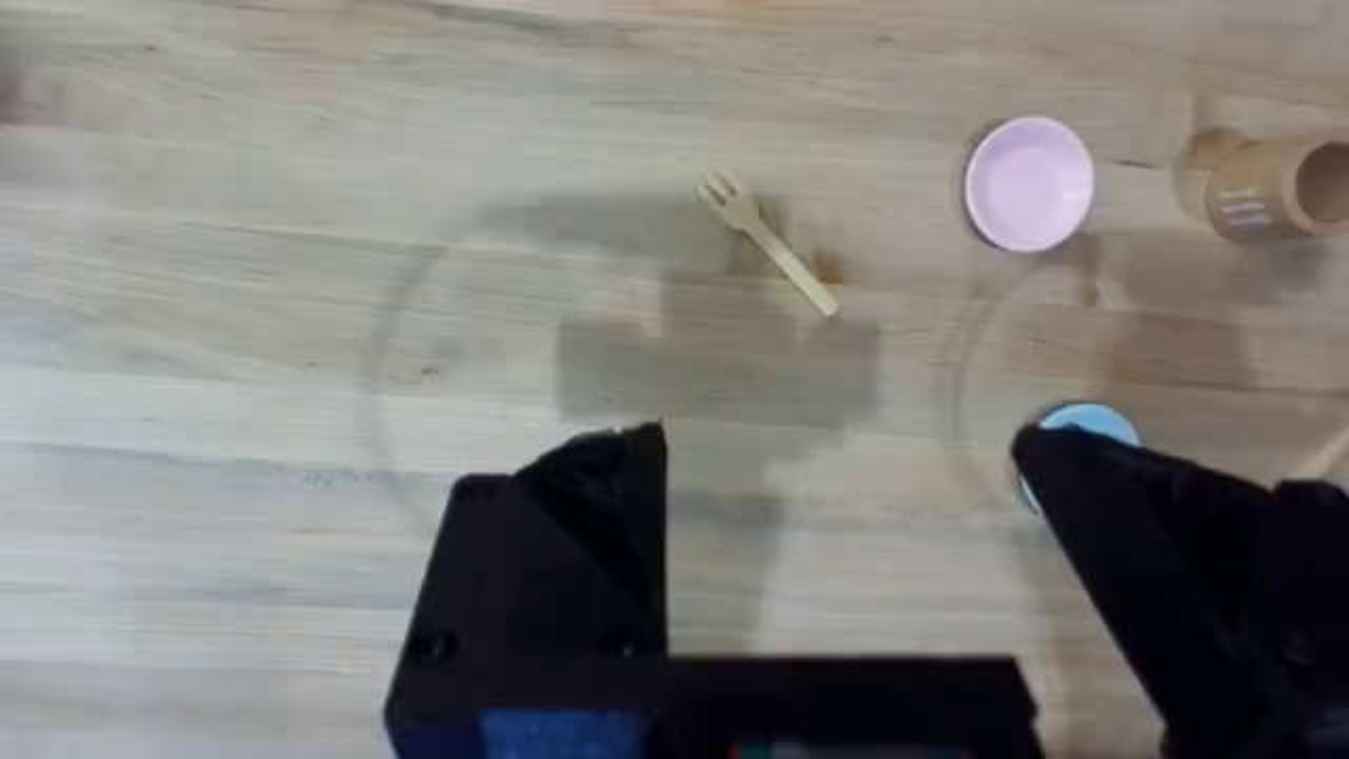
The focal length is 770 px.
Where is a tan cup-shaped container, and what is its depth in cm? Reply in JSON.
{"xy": [1259, 186], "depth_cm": 44.1}
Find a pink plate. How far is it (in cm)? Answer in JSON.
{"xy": [1031, 182], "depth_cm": 46.9}
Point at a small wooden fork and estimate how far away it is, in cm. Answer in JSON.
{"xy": [764, 237], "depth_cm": 46.5}
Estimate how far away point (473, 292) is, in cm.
46.0
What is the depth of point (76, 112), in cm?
43.3
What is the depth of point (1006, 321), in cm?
48.5
